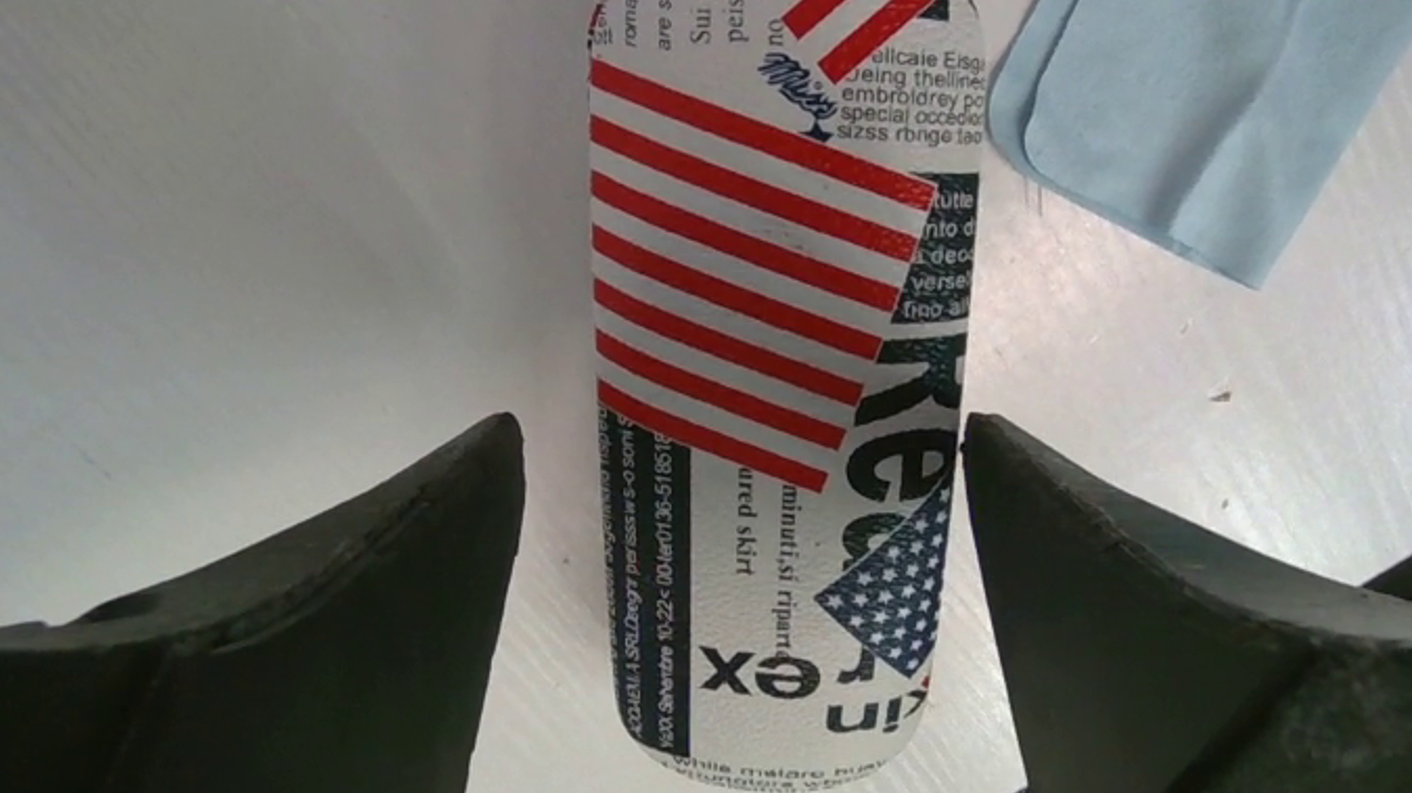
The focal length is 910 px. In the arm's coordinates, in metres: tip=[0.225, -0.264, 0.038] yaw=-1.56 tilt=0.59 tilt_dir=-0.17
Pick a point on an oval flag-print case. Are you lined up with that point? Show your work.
Oval flag-print case: pixel (783, 30)
Going straight down, the gripper lands at: (743, 435)
Gap right in the picture ≈ 0.006 m
Gap up in the picture ≈ 0.063 m
Picture right, in the arm's axes = (cos(yaw), sin(yaw)) = (cos(-1.56), sin(-1.56)) = (0.011, -1.000)
Picture up, in the arm's axes = (-sin(yaw), cos(yaw)) = (1.000, 0.011)
Move = gap right · picture right + gap up · picture up = 0.006 · (0.011, -1.000) + 0.063 · (1.000, 0.011) = (0.063, -0.005) m
New position = tip + move = (0.225, -0.264) + (0.063, -0.005) = (0.288, -0.269) m
Distance to move = √(0.063² + (-0.005)²) = 0.063 m
Lined up (within 0.02 m)? 0.063 ≥ 0.02, so no
